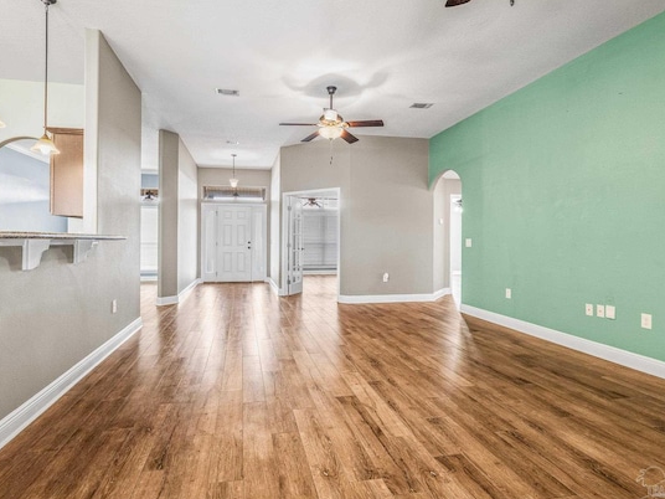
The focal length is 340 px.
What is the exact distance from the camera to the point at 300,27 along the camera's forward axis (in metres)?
3.01

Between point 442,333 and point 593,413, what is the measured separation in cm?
197

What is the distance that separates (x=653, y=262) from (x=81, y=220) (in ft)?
18.8

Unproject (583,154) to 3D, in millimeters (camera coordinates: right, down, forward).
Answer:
(2556, -977, 3676)

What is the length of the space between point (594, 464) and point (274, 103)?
4.69 metres

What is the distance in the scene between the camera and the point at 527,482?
1.64 meters

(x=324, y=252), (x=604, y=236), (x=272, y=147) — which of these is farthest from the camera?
(x=324, y=252)

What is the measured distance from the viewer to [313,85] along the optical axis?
4.13 m

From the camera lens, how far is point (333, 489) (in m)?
1.52

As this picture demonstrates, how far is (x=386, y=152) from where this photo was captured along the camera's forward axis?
639 cm

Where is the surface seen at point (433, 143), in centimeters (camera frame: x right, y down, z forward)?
(183, -196, 640)

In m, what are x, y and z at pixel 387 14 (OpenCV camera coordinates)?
(0.45, -1.98, 2.88)

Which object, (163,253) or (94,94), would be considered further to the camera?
(163,253)

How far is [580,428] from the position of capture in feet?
6.96

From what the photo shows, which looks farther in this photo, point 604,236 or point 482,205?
point 482,205

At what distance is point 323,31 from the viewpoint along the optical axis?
3.08 metres

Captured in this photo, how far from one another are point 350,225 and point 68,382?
15.4 feet

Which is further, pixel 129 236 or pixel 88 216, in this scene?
pixel 129 236

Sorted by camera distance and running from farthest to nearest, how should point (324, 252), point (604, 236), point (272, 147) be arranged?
point (324, 252) → point (272, 147) → point (604, 236)

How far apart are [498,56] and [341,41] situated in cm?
166

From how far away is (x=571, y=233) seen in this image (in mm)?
3808

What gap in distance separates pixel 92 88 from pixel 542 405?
438 cm

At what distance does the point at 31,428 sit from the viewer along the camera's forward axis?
191 cm
